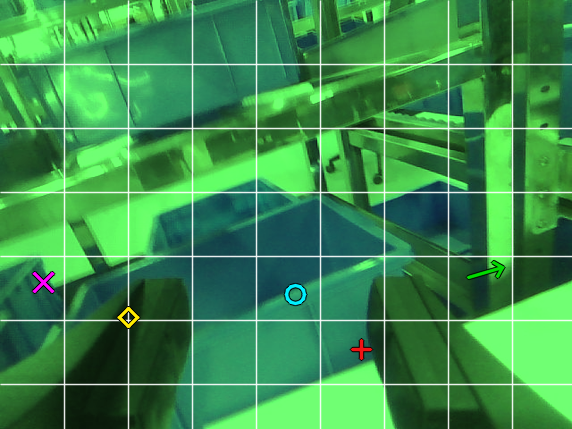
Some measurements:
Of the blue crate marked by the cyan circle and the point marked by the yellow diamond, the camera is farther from the blue crate marked by the cyan circle.
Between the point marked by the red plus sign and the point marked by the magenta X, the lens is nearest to the point marked by the red plus sign.
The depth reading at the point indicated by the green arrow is 602 millimetres.
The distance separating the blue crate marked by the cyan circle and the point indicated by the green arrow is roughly 296 millimetres.
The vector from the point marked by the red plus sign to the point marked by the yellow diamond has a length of 520 millimetres.
